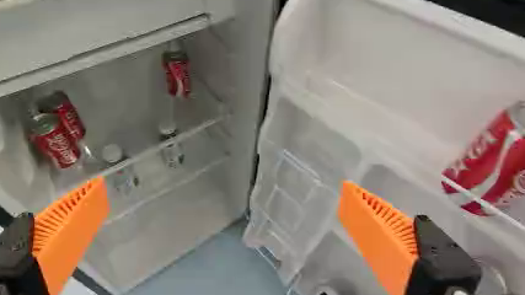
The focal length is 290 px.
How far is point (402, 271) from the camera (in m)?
0.120
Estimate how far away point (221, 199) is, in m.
0.930
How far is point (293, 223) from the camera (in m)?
0.567
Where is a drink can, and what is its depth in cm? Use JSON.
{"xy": [49, 134], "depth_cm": 50.5}
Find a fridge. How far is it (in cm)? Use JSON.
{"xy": [353, 57], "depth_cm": 35.4}
